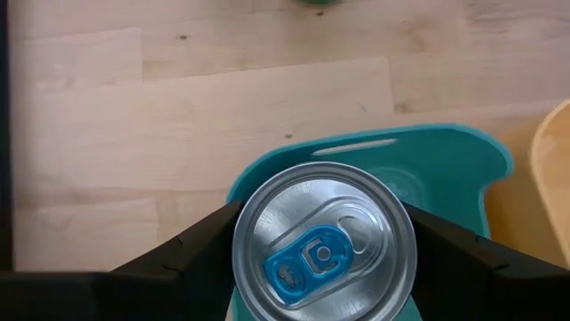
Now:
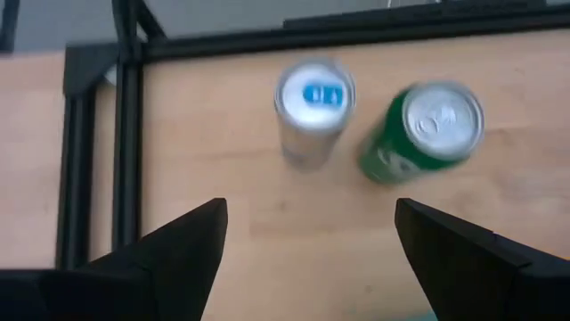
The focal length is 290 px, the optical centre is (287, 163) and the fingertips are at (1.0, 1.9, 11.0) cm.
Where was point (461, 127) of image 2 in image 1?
out of view
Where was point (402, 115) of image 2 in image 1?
out of view
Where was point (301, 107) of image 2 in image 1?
out of view
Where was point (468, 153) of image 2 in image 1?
out of view
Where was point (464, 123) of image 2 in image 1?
out of view
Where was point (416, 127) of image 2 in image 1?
out of view
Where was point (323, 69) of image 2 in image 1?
out of view
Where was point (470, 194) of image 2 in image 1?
[426, 17]
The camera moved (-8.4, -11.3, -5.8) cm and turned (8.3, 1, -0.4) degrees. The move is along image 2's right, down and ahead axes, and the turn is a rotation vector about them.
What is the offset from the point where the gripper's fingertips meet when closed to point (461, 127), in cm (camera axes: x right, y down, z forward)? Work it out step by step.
In image 1: out of view, so can't triangulate
Depth ≈ 18.7 cm
Right of the camera ≈ 11.4 cm
Down from the camera ≈ -2.3 cm
From the fingertips = (right, down, depth) - fingertips = (11.4, -2.3, 18.7) - (1.0, 1.9, 11.0) = (10.4, -4.2, 7.7) cm
Is that point where the fingertips would close? no
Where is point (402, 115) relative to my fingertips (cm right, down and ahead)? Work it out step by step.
In image 1: out of view, so can't triangulate
Depth ≈ 19.1 cm
Right of the camera = (x - centre x) · depth / focal length = (402 - 287) · 19.1 / 290 = 7.6 cm
Down from the camera = (y - centre y) · depth / focal length = (115 - 163) · 19.1 / 290 = -3.2 cm
From the fingertips = (right, down, depth) - fingertips = (7.6, -3.2, 19.1) - (1.0, 1.9, 11.0) = (6.6, -5.1, 8.1) cm
Is that point where the fingertips would close? no
